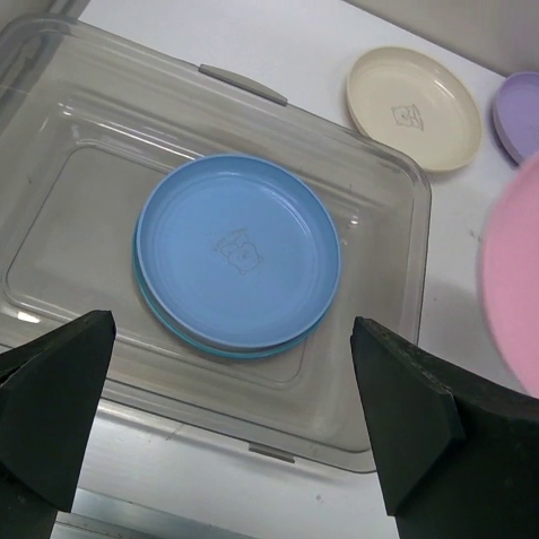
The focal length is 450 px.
Please check if the blue plate at column 238, row 245's width goes beyond 30 cm. (yes/no) Answer: No.
Depth estimate for the blue plate at column 238, row 245, please. (in cm) A rough figure will do. Number only. Answer: 44
